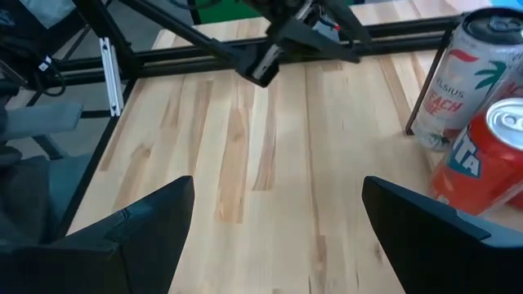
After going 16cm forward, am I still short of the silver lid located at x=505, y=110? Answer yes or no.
no
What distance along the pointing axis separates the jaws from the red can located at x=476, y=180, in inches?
4.3in
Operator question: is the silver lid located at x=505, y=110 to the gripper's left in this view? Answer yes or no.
no
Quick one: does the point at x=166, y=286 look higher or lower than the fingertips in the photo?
lower
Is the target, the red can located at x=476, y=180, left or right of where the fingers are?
right
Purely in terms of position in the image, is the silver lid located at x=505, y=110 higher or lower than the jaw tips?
higher
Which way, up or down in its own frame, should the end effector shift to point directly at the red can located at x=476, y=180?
down
